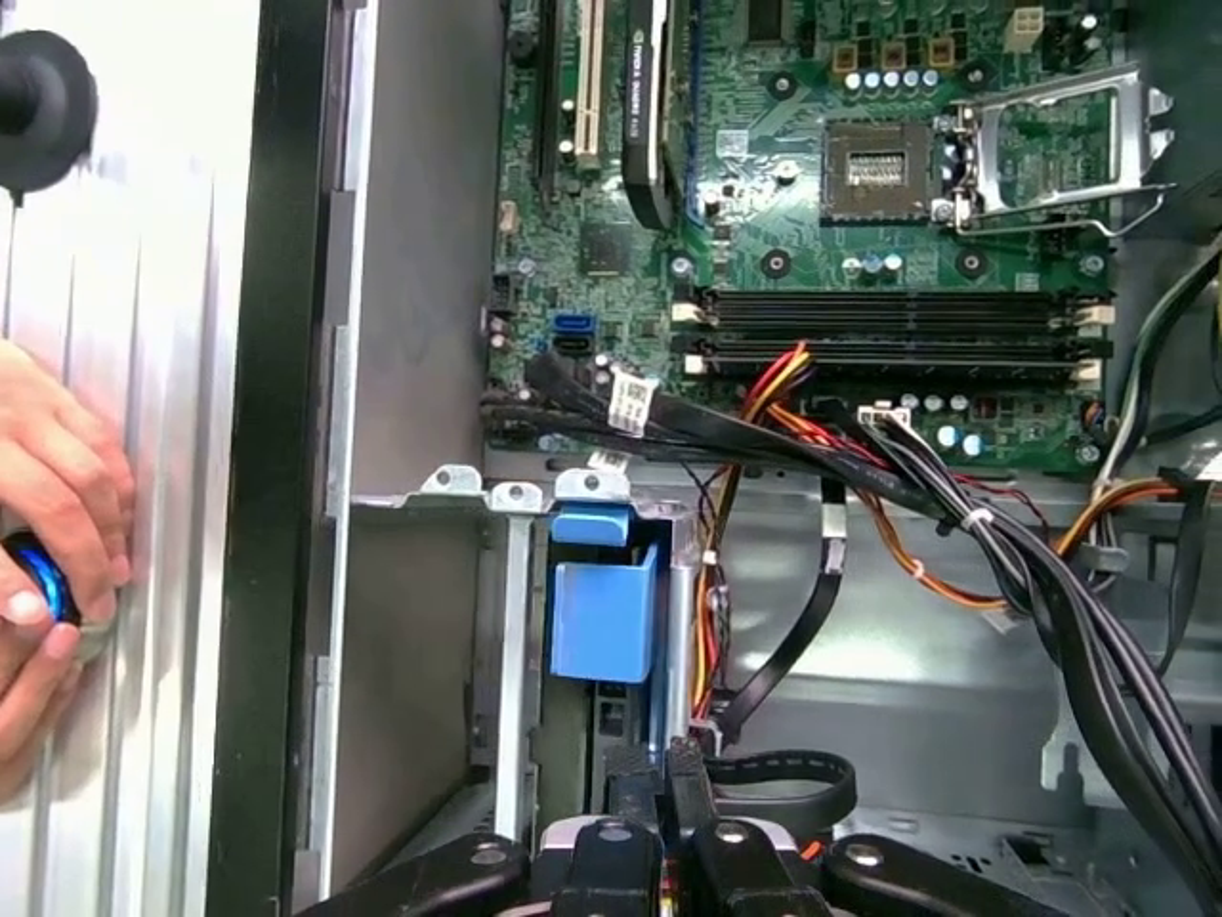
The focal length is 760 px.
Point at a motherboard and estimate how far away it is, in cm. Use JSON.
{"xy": [736, 176], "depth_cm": 31.1}
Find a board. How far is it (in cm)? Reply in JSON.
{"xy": [760, 109], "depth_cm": 31.0}
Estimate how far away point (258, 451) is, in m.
0.171
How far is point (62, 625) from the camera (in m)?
0.348
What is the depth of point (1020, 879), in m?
0.267
